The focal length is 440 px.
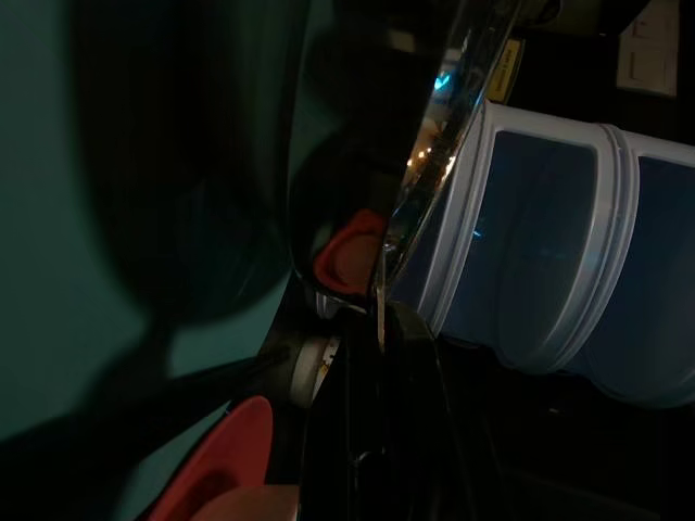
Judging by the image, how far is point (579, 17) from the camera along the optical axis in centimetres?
49.0

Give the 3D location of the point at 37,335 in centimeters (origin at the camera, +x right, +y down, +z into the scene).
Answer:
(-6.1, 1.7, 8.7)

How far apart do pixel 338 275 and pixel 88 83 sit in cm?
7.1

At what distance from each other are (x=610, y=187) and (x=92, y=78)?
344 millimetres

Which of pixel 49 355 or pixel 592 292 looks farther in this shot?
pixel 592 292

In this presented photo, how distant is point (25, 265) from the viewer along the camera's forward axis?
0.08 meters

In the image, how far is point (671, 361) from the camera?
1.152 feet

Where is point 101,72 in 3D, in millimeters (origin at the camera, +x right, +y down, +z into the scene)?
(-47, -34, 84)

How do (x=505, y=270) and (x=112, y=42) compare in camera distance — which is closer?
(x=112, y=42)

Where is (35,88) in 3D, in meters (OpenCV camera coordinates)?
(-0.053, -0.028, 0.075)

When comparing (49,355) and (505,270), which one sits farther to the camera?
(505,270)

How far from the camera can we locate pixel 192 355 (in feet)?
0.49

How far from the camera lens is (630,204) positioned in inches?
12.47

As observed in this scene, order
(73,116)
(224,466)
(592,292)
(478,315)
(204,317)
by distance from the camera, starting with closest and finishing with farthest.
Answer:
(73,116)
(204,317)
(224,466)
(592,292)
(478,315)

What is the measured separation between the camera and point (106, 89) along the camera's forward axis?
8.7 centimetres

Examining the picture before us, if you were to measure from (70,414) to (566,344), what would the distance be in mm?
344

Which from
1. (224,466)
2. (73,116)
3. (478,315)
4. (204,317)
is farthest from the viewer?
(478,315)

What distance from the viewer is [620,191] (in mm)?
324

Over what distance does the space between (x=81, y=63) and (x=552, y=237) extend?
355 mm

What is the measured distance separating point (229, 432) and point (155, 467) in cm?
5.6

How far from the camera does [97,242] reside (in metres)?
0.10

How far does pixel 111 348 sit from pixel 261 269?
0.07m

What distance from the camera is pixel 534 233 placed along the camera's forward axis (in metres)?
0.38
